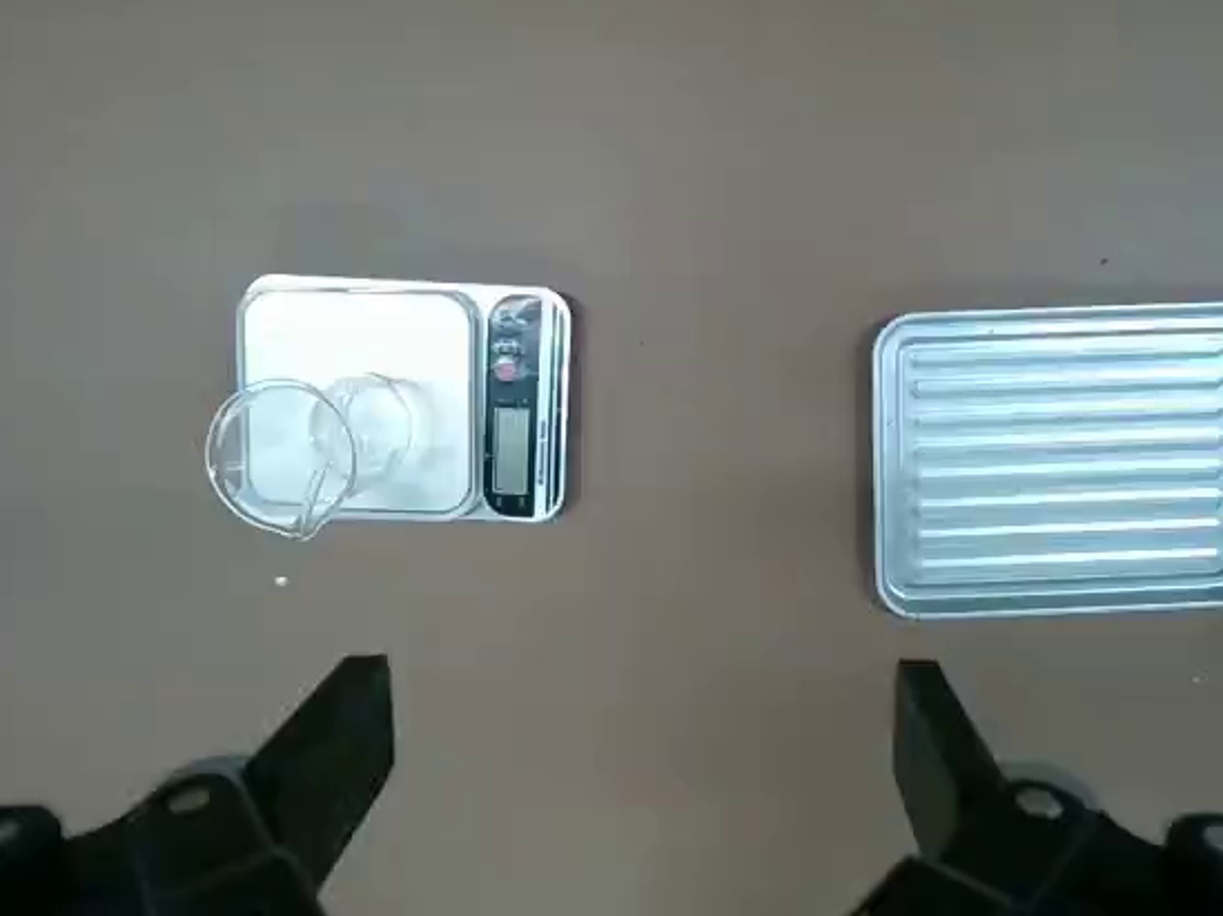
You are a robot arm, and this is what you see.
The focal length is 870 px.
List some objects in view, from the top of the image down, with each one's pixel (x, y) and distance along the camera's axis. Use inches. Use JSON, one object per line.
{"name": "white digital scale", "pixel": [355, 397], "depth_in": 20.5}
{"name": "clear glass beaker", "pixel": [284, 455], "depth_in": 20.5}

